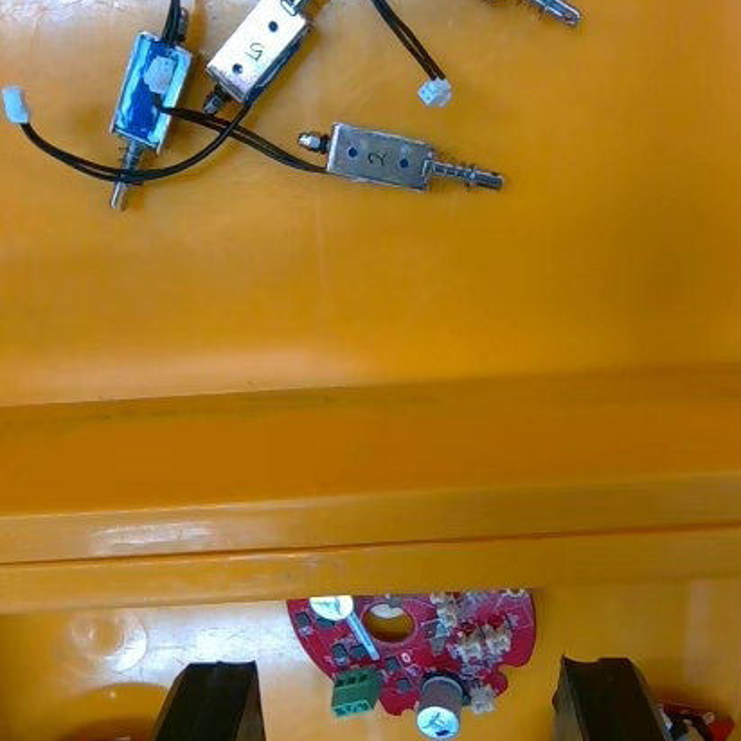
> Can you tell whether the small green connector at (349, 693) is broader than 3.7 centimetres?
nope
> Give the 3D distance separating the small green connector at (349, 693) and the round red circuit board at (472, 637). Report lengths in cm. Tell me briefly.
Just about 5.2 centimetres.
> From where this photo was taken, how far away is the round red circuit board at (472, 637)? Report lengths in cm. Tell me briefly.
25.3 centimetres.
